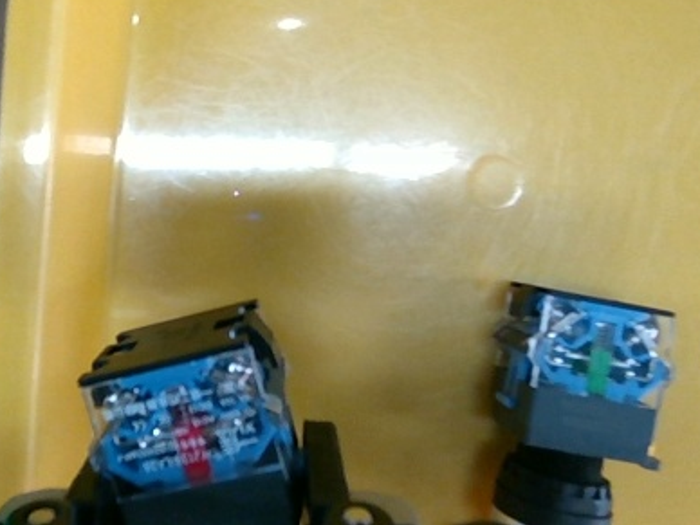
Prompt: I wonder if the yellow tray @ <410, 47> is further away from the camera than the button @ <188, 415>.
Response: yes

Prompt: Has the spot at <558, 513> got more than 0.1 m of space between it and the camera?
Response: yes

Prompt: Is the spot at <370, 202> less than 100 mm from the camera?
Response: no

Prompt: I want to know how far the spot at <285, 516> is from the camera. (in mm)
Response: 129

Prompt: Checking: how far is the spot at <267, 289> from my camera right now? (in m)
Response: 0.201

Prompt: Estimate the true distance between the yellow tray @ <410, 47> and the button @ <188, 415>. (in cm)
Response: 12.4

